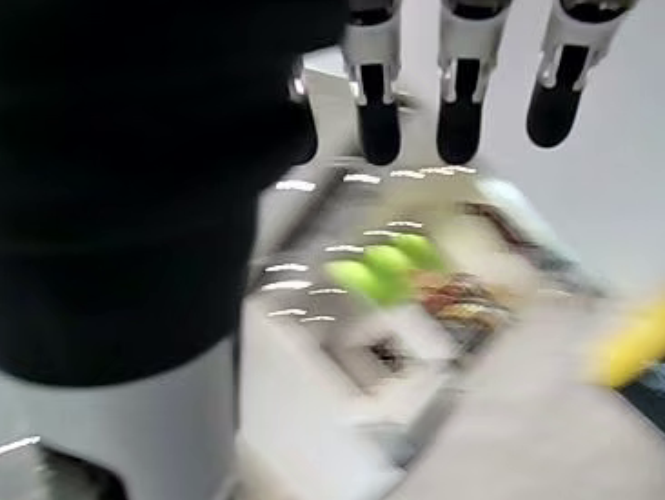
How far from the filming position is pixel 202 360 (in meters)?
0.156

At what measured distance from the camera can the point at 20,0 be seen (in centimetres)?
9.6

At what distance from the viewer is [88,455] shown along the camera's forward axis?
0.159m

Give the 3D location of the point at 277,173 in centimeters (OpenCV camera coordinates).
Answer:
(-1.2, -1.8, 13.2)

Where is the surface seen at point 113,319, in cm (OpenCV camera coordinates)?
(-5.2, 1.7, 13.8)

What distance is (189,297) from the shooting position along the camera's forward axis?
0.466 feet

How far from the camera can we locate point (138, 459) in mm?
161

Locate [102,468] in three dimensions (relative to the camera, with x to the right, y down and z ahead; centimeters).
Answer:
(-6.6, 6.3, 16.6)

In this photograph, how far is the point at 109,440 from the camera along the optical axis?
155 mm

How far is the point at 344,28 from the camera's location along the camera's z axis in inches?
3.29

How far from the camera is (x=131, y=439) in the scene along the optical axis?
0.157 m

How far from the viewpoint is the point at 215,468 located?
0.181 metres
